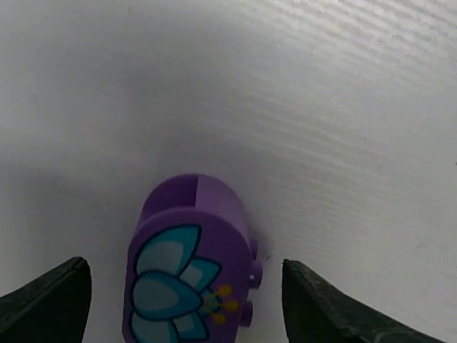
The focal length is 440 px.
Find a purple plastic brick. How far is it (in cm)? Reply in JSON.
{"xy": [192, 269], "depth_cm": 13.6}
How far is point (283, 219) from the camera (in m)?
0.164
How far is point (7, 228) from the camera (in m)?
0.169
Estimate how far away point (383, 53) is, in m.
0.139
